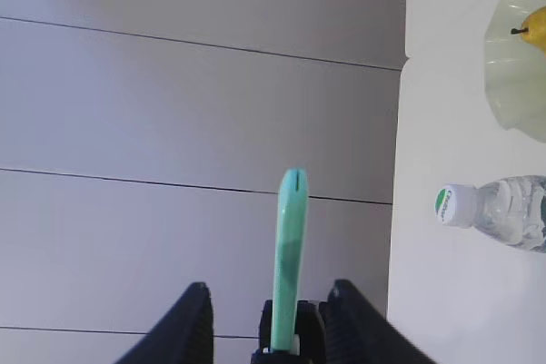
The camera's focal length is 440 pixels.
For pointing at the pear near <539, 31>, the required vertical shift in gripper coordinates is up.
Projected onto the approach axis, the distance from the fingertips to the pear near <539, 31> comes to 32 cm.
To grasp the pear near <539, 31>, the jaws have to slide right.
